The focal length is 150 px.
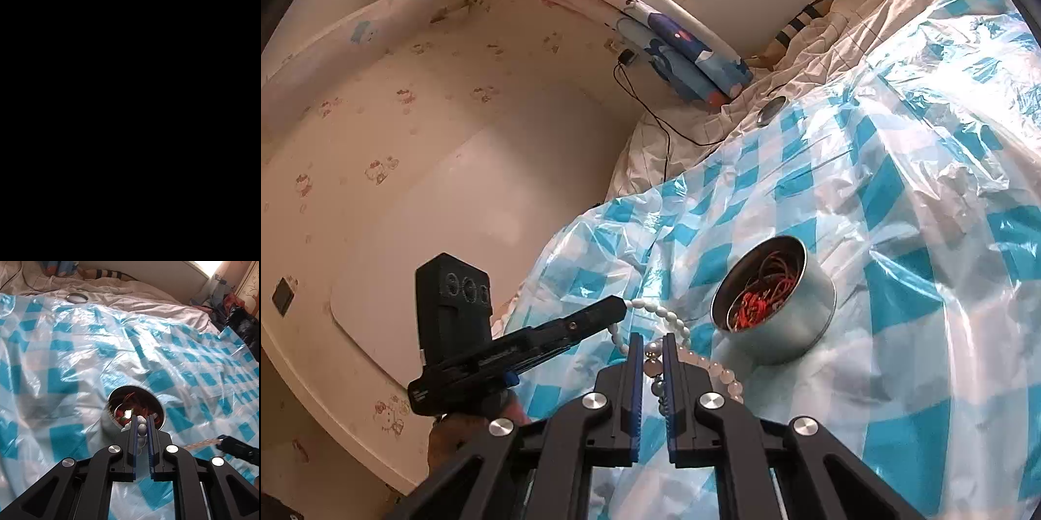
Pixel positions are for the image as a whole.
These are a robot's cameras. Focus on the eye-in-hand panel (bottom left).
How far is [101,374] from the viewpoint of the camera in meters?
0.305

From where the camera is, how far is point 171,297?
93.4cm

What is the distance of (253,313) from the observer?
104.1cm

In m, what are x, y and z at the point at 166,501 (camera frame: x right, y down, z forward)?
(0.052, 0.171, 0.177)

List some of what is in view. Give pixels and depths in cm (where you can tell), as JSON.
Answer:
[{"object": "pink bracelet", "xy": [199, 444]}, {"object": "round metal tin", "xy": [108, 418], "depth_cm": 21.1}, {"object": "white bead bracelet", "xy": [141, 429]}, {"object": "blue-and-white checked plastic sheet", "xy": [44, 360], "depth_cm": 25.5}]

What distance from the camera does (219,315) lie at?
96.3 cm

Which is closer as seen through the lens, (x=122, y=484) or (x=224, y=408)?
(x=122, y=484)

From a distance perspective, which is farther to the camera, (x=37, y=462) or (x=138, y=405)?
(x=138, y=405)

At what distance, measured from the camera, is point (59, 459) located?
18.1 centimetres

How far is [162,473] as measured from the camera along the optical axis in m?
0.069

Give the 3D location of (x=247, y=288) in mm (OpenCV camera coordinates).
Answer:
(1336, -1158, 1007)

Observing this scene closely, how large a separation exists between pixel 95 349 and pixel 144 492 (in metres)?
0.312

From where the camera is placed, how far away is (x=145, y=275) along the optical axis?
859 millimetres

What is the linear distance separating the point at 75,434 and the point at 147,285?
3.452 feet

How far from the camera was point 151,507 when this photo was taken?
0.167 m

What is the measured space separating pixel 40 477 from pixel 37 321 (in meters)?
0.389

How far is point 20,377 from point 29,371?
2.2cm

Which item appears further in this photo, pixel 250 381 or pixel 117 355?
pixel 250 381
